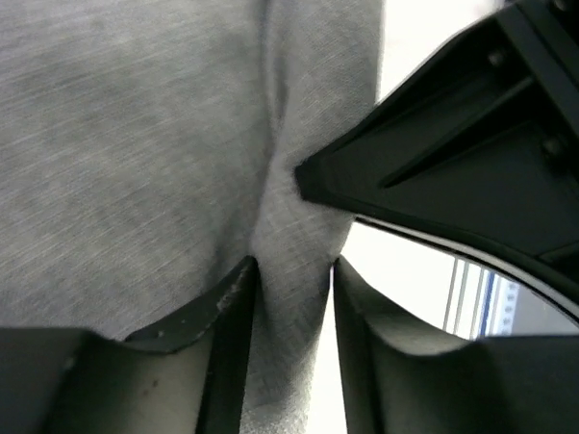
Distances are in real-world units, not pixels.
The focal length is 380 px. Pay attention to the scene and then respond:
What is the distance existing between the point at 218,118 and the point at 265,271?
2.30 inches

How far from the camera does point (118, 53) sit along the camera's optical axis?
109 millimetres

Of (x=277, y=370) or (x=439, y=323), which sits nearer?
(x=277, y=370)

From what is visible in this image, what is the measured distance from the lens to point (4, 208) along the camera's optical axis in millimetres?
97

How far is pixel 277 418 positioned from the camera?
0.514ft

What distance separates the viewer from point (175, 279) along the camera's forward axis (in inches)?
5.02

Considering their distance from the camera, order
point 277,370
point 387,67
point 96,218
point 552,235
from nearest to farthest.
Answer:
point 552,235
point 96,218
point 277,370
point 387,67

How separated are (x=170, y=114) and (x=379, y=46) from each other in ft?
0.259

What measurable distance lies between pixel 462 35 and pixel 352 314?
0.080m

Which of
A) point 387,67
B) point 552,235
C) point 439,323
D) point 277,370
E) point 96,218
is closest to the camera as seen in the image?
point 552,235

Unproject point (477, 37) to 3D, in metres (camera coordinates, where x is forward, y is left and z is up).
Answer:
(0.100, -0.051, 0.049)

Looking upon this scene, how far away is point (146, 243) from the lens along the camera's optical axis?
0.121 meters

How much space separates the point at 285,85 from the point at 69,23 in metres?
0.071

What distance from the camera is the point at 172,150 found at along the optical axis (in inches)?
4.86

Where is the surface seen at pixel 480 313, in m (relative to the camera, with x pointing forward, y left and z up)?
(0.305, -0.156, -0.079)

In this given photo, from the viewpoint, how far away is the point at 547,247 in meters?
0.087

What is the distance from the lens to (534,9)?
90 mm

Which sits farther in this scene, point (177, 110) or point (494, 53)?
point (177, 110)

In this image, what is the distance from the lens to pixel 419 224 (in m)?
0.107

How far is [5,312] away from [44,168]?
3.9 cm

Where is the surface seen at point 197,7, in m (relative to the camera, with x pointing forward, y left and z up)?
(0.124, 0.030, 0.070)

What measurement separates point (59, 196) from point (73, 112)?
24 mm
